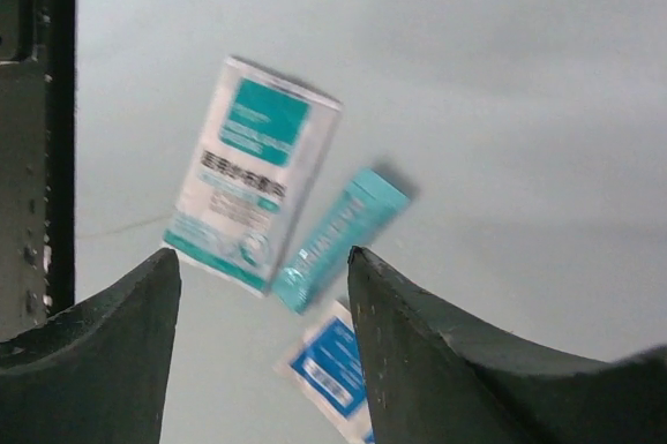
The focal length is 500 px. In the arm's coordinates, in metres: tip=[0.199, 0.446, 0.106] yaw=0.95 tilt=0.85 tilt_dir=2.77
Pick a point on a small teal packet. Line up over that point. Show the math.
Small teal packet: at (371, 201)
Spot straight below the gripper: (313, 224)
Error right in the image ≈ 0.026 m
Error up in the image ≈ 0.012 m
Image right, in the arm's axes = (cos(yaw), sin(yaw)) = (cos(0.95), sin(0.95)) = (0.582, 0.813)
Image up, in the arm's axes = (-sin(yaw), cos(yaw)) = (-0.813, 0.582)
Move = error right × image right + error up × image up = 0.026 × (0.582, 0.813) + 0.012 × (-0.813, 0.582) = (0.005, 0.028) m
New position = tip + move = (0.199, 0.446) + (0.005, 0.028) = (0.204, 0.474) m
Length of the move = √(0.005² + 0.028²) = 0.028 m
Lined up already (within 0.02 m)? 0.028 ≥ 0.02, so no
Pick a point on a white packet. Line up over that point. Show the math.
White packet: at (269, 128)
Spot straight below the gripper: (313, 224)
Error right in the image ≈ -0.022 m
Error up in the image ≈ 0.045 m
Image right, in the arm's axes = (cos(yaw), sin(yaw)) = (cos(0.95), sin(0.95)) = (0.582, 0.813)
Image up, in the arm's axes = (-sin(yaw), cos(yaw)) = (-0.813, 0.582)
Move = error right × image right + error up × image up = -0.022 × (0.582, 0.813) + 0.045 × (-0.813, 0.582) = (-0.049, 0.008) m
New position = tip + move = (0.199, 0.446) + (-0.049, 0.008) = (0.150, 0.454) m
Length of the move = √((-0.049)² + 0.008²) = 0.050 m
Lined up already (within 0.02 m)? 0.050 ≥ 0.02, so no
